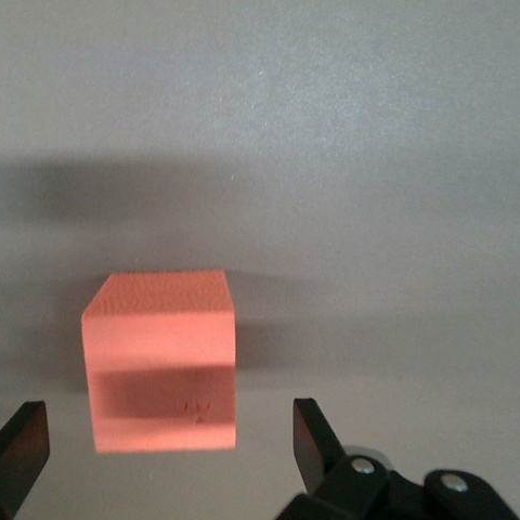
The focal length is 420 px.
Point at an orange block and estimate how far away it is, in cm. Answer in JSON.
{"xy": [157, 329], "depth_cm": 15.7}
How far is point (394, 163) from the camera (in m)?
0.201
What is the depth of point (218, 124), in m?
0.196
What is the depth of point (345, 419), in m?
0.237
